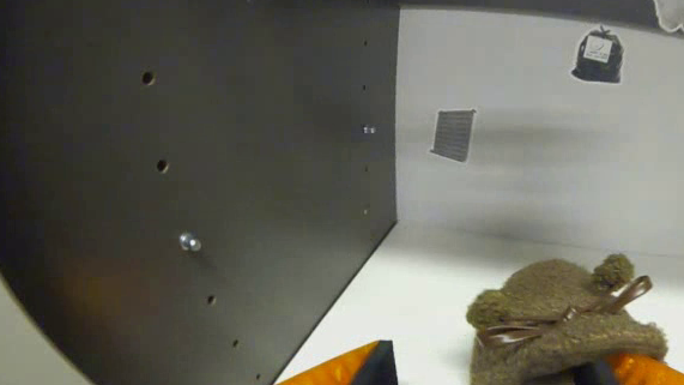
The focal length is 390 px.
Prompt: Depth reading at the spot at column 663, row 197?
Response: 22.0 centimetres

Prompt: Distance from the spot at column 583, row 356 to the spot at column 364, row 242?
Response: 18.4 centimetres

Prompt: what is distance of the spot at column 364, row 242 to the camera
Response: 27.6 centimetres

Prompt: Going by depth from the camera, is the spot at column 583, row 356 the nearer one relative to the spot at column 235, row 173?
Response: yes

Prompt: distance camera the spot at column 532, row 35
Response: 21.0 centimetres

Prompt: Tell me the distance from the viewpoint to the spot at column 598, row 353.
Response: 10.4 centimetres

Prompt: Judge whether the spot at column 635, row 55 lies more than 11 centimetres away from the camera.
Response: yes

